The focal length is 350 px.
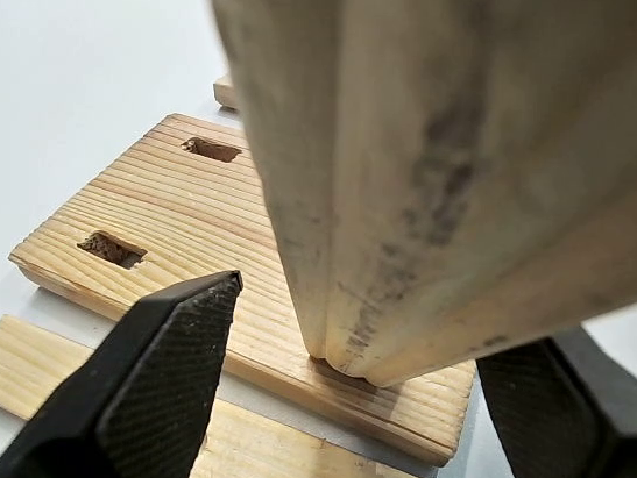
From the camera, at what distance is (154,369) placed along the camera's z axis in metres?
0.061

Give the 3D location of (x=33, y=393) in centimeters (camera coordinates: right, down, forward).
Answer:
(-10.6, 5.8, 13.4)

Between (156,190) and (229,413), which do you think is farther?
(156,190)

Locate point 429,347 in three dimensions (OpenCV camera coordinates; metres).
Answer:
(0.025, 0.024, 0.077)

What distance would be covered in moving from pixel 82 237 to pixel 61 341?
5.2 cm

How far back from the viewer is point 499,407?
0.237 ft

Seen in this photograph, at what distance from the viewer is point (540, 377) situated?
0.060 metres

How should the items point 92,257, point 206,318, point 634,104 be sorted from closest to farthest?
point 634,104 → point 206,318 → point 92,257

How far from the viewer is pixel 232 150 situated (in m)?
0.219

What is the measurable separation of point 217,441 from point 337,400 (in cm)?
4.3

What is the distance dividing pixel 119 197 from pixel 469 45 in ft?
0.648

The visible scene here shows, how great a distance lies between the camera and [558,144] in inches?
1.38

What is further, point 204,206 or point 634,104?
point 204,206

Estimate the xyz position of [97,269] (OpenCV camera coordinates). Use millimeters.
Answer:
(-99, 14, 164)

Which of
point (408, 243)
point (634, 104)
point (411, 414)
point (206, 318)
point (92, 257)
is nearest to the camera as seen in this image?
point (634, 104)

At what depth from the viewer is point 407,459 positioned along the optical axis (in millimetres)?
128

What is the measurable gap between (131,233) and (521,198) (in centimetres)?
17.7

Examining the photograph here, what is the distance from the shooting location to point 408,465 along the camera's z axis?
5.03 inches

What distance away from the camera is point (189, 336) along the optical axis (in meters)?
0.072

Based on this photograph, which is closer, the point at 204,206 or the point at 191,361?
the point at 191,361

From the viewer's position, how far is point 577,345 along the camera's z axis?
5.8cm

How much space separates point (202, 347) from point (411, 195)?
5.8 cm
